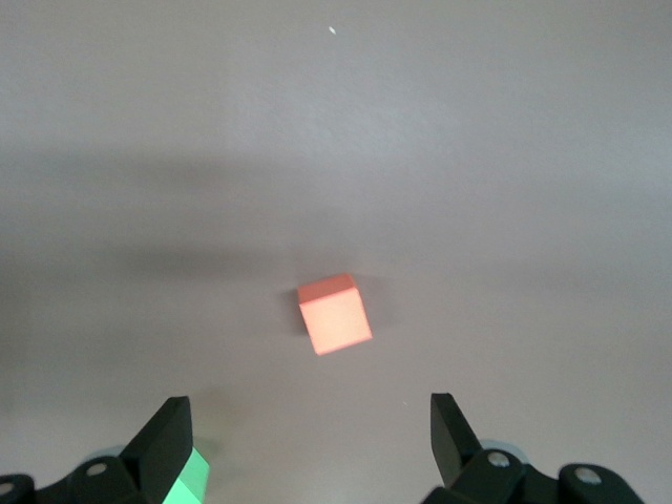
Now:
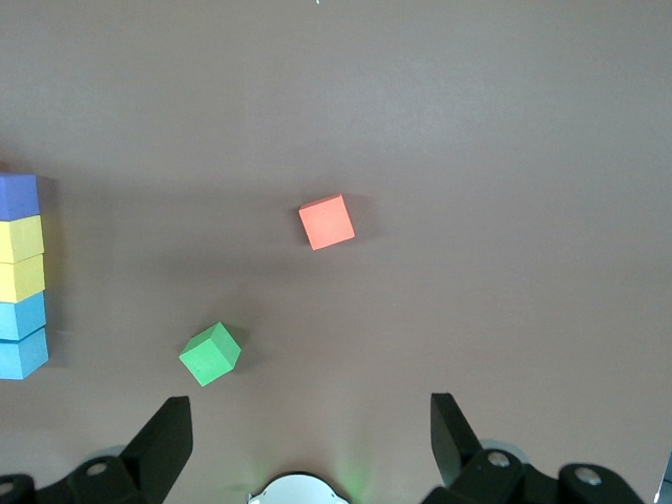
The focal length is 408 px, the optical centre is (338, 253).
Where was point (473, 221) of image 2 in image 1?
[501, 304]
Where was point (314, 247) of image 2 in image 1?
[318, 349]
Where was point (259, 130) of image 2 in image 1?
[245, 192]
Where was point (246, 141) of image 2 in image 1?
[226, 205]
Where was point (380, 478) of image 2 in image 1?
out of view
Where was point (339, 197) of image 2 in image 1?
[354, 288]
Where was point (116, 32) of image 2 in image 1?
[35, 44]
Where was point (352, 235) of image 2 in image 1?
[368, 335]
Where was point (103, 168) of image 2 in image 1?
[13, 236]
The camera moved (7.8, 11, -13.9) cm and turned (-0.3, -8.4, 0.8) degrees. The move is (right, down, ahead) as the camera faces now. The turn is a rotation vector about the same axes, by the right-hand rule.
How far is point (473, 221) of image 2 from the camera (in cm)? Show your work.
In image 1: (501, 304)
Lens distortion: small
Without the rotation = (501, 304) rotated by (0.3, 8.4, -0.8) degrees = (576, 303)
Disparity in x = 576 - 473 = 103 px
Pixels from centre = 576 - 338 = 238 px
Depth = (focal length · move right - pixels from centre · move ahead) / disparity = (408 · 7.8 - 238 · (-13.9)) / 103 = (3182.4 - (-3308.2)) / 103 = 6490.6 / 103 = 63.0 cm
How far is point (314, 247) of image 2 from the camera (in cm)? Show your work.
In image 1: (318, 349)
Lens distortion: small
Without the rotation = (318, 349) rotated by (0.3, 8.4, -0.8) degrees = (379, 347)
Disparity in y = 347 - 247 = 100 px
Pixels from centre = 347 - 253 = 94 px
Depth = (focal length · move down - pixels from centre · move ahead) / disparity = (408 · 11 - 94 · (-13.9)) / 100 = (4488 - (-1306.6)) / 100 = 5794.6 / 100 = 57.9 cm
